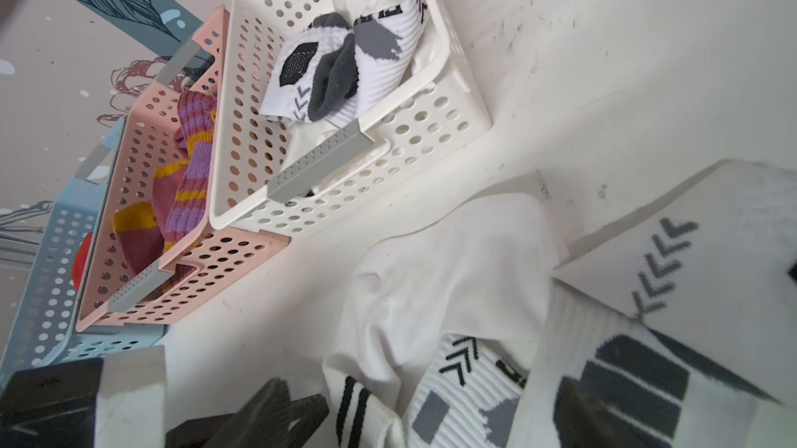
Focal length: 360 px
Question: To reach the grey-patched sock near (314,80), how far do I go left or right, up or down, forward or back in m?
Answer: Approximately 0.09m to the left, 0.04m up and 0.24m forward.

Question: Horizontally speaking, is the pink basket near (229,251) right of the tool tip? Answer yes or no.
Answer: No

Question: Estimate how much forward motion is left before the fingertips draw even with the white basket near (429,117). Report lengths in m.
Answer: Approx. 0.15m.

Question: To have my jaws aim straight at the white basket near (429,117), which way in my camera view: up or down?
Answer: It has to go up to point at the white basket near (429,117).

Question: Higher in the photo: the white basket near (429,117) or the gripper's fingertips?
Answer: In the photo, the white basket near (429,117) appears higher than the gripper's fingertips.

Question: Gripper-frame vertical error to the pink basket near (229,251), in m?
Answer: For the arm to point straight at the pink basket near (229,251), its up/down shift in the tool frame is 0.09m down.

